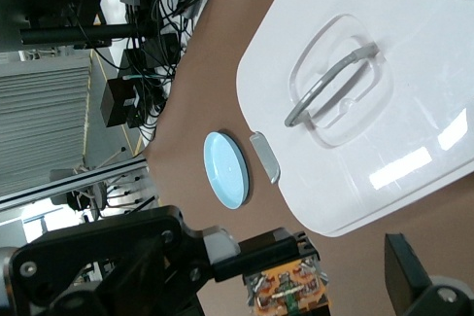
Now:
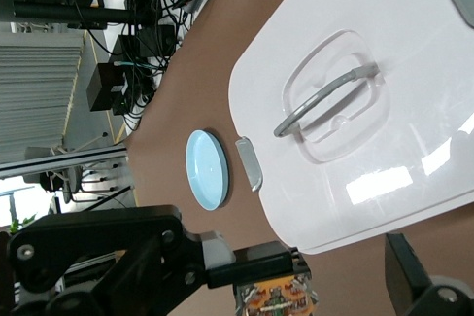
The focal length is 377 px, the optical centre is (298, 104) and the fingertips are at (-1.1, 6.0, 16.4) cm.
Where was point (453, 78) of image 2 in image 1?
[450, 47]
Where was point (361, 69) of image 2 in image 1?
[361, 50]
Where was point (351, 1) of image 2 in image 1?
out of view
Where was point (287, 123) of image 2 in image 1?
[296, 112]
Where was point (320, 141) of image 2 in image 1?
[330, 126]
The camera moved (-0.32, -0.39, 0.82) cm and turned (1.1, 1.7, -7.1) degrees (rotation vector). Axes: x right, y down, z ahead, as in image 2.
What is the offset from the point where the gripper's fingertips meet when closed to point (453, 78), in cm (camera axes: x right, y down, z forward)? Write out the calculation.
Same point in image 1: (450, 47)
Lens distortion: small, but the parallax is too slight for a reliable depth
Depth: about 24.8 cm
Right of the camera = (x - centre x) * depth / focal length = (453 - 298) * 24.8 / 377 = 10.2 cm
Down from the camera = (y - centre y) * depth / focal length = (78 - 104) * 24.8 / 377 = -1.7 cm
From the fingertips = (right, down, depth) - fingertips = (10.2, -1.7, 24.8) - (-1.1, 6.0, 16.4) = (11.3, -7.7, 8.4) cm
If I closed now, would that point be between the fingertips? no
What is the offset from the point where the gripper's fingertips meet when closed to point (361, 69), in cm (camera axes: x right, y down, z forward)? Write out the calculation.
Same point in image 1: (361, 50)
Lens distortion: small
Without the rotation = (361, 50) rotated by (-1.1, -1.7, 7.1) degrees = (355, 65)
Parallax in x = 355 - 361 = -6 px, too small to triangulate
Depth: about 29.3 cm
Right of the camera = (x - centre x) * depth / focal length = (361 - 298) * 29.3 / 377 = 4.9 cm
Down from the camera = (y - centre y) * depth / focal length = (69 - 104) * 29.3 / 377 = -2.7 cm
From the fingertips = (right, down, depth) - fingertips = (4.9, -2.7, 29.3) - (-1.1, 6.0, 16.4) = (6.0, -8.7, 12.9) cm
If I closed now, would that point be between the fingertips? no
